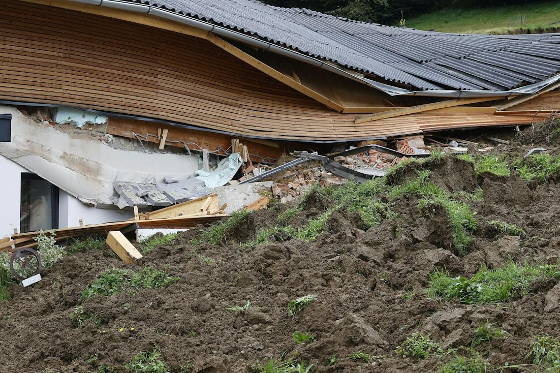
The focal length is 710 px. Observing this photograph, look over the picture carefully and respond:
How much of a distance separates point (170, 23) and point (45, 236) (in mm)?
3921

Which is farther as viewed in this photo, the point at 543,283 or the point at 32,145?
the point at 32,145

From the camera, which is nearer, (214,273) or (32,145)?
(214,273)

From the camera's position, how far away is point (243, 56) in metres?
12.4

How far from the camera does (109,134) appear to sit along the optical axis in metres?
11.7

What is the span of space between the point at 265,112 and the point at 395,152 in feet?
8.23

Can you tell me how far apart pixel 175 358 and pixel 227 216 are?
4741 millimetres

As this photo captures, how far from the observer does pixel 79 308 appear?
21.5 ft

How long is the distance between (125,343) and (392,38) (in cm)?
1462

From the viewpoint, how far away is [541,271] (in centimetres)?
527

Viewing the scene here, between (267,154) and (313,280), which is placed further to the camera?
(267,154)

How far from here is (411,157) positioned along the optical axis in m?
12.5

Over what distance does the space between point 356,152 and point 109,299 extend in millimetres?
7258

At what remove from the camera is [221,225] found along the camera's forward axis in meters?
9.00

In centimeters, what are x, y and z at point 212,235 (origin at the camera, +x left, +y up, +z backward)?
(82, -60, -879)

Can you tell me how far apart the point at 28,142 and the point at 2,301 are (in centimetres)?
338

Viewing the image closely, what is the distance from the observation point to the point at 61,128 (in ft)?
36.7

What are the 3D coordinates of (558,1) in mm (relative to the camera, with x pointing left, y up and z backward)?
(-13551, 9028, -33566)

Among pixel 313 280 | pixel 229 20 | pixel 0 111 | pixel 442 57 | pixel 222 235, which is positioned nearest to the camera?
pixel 313 280

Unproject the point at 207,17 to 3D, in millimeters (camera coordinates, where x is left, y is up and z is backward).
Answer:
(1171, 2723, -11488)

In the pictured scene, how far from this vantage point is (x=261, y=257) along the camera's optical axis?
6.75 metres

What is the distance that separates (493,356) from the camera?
13.9 feet

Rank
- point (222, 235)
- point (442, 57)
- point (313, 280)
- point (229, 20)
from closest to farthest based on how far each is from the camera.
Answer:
point (313, 280), point (222, 235), point (229, 20), point (442, 57)
